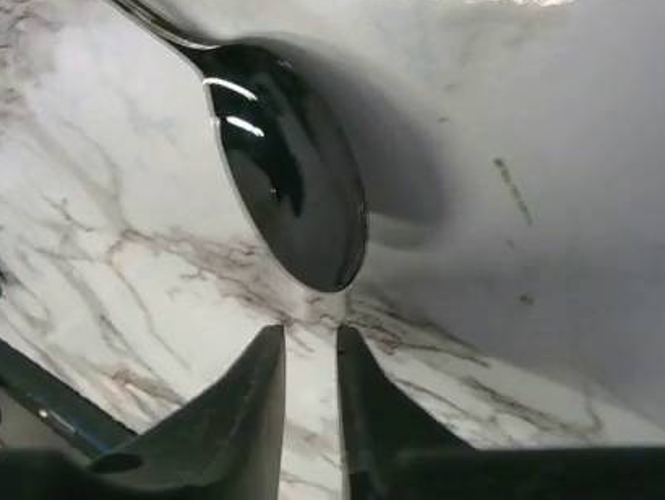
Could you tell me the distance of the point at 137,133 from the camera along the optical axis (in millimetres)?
175

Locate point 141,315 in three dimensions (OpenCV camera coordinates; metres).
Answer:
(-0.078, 0.027, 0.261)

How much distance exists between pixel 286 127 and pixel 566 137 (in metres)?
0.050

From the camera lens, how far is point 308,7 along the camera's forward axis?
0.369 ft

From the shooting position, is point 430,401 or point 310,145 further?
point 430,401

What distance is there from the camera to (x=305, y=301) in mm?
174

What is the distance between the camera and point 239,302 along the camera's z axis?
19.9cm

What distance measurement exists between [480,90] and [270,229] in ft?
0.181

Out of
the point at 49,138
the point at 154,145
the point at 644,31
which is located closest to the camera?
the point at 644,31

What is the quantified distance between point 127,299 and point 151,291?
0.025m

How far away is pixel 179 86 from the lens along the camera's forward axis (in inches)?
5.90

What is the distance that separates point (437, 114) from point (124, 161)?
0.367ft

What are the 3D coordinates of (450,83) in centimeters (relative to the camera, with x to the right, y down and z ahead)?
(1.9, -2.7, 10.5)

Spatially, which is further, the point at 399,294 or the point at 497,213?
the point at 399,294

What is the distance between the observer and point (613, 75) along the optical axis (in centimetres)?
8.8

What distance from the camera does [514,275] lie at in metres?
0.121

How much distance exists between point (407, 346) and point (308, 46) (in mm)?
77

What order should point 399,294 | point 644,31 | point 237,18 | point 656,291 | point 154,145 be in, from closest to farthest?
point 644,31
point 656,291
point 237,18
point 399,294
point 154,145

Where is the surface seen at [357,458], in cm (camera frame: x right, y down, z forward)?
(0.3, 2.5, 7.6)

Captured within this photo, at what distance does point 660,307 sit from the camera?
0.348 ft

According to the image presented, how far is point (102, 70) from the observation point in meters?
0.166

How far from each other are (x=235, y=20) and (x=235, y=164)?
0.028m

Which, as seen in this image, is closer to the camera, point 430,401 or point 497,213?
point 497,213
